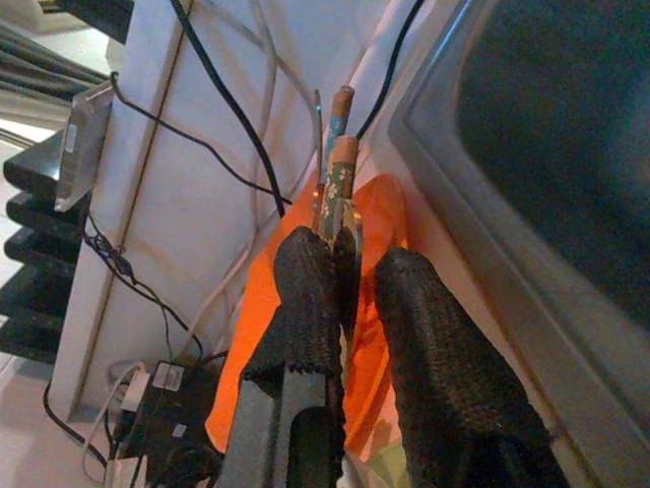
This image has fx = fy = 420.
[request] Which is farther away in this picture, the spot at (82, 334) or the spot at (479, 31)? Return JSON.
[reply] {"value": "spot at (82, 334)"}
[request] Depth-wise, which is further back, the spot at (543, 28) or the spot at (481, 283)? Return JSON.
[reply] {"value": "spot at (543, 28)"}
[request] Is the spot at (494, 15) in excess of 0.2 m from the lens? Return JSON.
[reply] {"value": true}
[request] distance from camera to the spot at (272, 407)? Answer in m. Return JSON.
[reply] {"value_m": 0.064}
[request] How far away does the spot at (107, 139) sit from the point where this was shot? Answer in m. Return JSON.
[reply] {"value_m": 0.397}
